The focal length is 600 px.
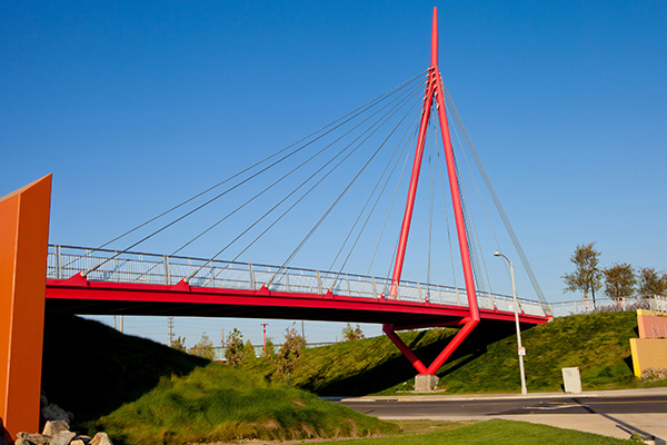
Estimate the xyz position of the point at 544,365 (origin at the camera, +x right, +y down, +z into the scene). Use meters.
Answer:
(14.86, 10.08, 42.19)

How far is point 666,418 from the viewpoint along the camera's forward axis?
17.9 metres

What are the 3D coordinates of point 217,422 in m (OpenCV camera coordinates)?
(-3.27, 5.61, 16.83)

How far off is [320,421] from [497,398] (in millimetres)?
18199

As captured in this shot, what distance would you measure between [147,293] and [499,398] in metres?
20.8

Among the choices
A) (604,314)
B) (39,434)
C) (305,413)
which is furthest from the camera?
(604,314)

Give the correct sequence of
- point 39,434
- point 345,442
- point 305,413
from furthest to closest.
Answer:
1. point 305,413
2. point 345,442
3. point 39,434

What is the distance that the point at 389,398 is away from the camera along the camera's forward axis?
3950 cm

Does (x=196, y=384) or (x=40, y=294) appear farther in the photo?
(x=196, y=384)

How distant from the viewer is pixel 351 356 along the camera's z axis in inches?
2251

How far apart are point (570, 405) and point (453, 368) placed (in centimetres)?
2117

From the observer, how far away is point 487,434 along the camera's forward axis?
51.2ft

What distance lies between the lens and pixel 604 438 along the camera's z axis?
13.5 m

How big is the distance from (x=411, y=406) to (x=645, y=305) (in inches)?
1119

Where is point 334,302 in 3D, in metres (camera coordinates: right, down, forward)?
(0.03, 4.31, 32.41)

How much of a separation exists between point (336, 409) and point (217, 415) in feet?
14.8

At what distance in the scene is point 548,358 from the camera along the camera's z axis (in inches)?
1704

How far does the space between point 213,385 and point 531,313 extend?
3795cm

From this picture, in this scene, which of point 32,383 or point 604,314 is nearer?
point 32,383

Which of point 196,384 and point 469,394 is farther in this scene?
point 469,394

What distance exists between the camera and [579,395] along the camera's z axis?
3203 centimetres

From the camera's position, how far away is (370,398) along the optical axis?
41.1 m

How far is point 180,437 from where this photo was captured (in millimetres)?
15445
